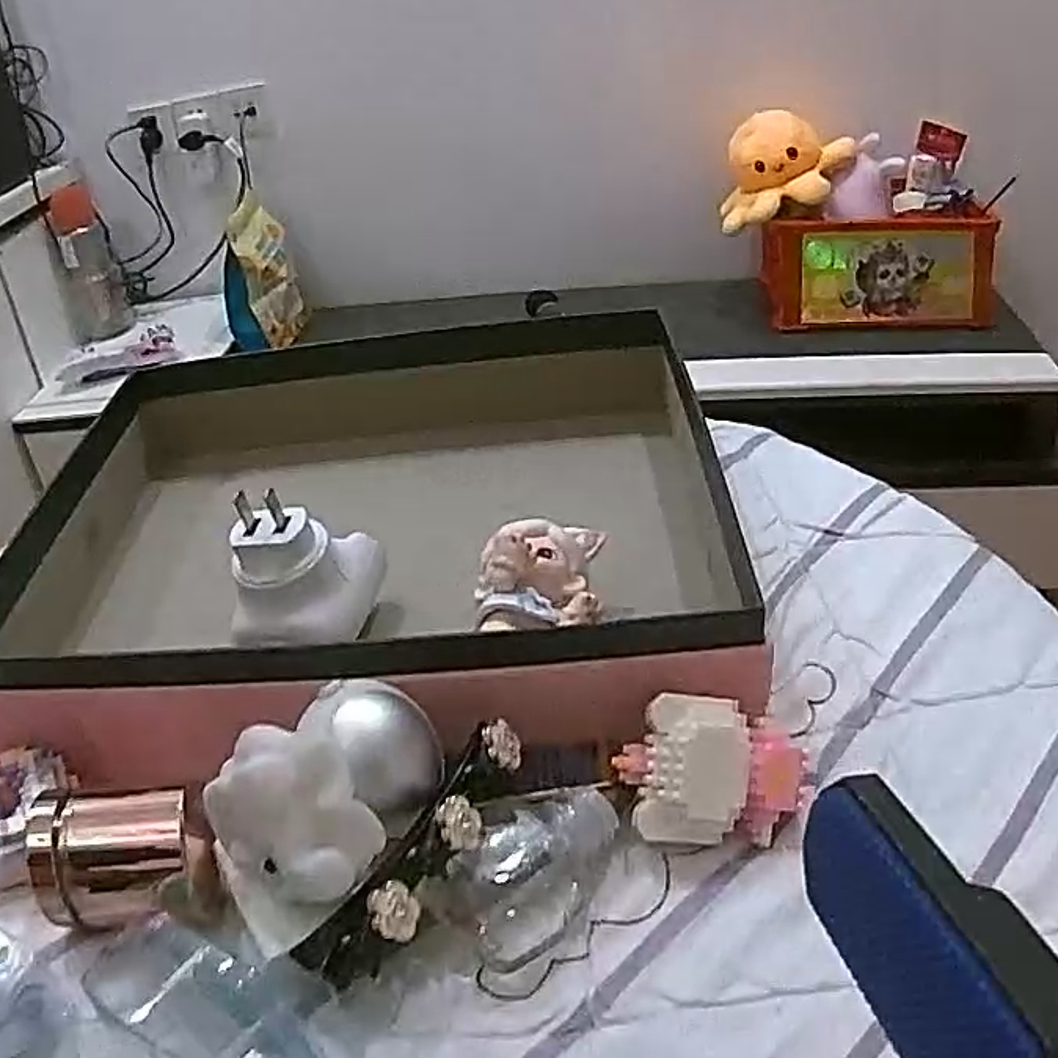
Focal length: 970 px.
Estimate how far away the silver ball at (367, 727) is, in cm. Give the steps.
Actual size ~ 4.2 cm
Edge pixels: (331, 683), (426, 798)
Apparent size = sqrt((426 - 331)**2 + (798 - 683)**2) = 149 px
Distance from the camera = focal length * actual size / apparent size = 970 * 4.2 / 149 = 27.3 cm
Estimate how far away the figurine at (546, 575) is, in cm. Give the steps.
Actual size ~ 3.9 cm
Edge pixels: (479, 575), (586, 575)
Apparent size = 586 - 479 = 107 px
Distance from the camera = focal length * actual size / apparent size = 970 * 3.9 / 107 = 35.4 cm
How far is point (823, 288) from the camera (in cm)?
119.1
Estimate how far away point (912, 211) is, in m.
1.147
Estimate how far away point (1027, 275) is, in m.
1.290
